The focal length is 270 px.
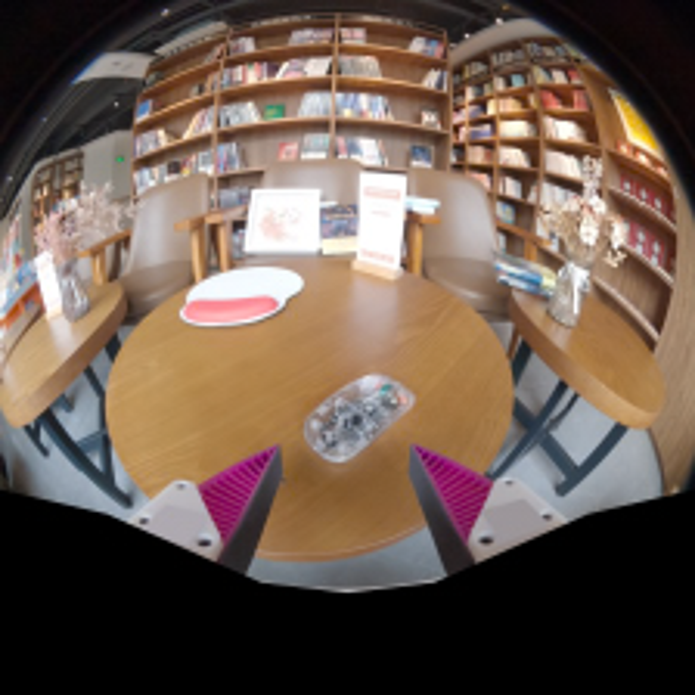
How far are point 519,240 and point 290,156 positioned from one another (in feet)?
8.285

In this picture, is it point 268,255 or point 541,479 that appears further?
point 268,255

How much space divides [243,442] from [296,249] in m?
0.908

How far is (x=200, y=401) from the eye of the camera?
0.853 ft

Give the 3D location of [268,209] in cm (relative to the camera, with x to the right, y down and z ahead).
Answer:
(-32.4, -56.1, 97.7)

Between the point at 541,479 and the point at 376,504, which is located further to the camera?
the point at 541,479

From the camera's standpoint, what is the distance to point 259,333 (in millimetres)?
370

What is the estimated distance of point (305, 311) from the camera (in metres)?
0.425

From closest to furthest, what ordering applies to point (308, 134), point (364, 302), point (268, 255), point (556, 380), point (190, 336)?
point (190, 336), point (364, 302), point (268, 255), point (556, 380), point (308, 134)

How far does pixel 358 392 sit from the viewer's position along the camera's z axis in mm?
268

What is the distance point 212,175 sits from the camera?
157.1 centimetres

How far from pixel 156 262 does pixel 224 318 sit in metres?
1.013

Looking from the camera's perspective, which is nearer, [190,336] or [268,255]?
[190,336]

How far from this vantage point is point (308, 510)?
181mm

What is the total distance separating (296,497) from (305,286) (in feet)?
1.289

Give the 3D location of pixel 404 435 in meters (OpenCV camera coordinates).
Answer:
(0.054, 0.084, 0.243)

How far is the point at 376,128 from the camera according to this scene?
164.6 cm

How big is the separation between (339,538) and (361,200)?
0.566 meters

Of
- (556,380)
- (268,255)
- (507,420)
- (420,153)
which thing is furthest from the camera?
(420,153)

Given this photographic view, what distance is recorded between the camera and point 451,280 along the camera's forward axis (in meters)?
0.847

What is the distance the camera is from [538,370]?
3.729 feet

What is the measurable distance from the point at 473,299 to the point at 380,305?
48.3 cm

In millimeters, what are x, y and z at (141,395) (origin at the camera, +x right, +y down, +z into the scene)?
(-250, 59, 253)
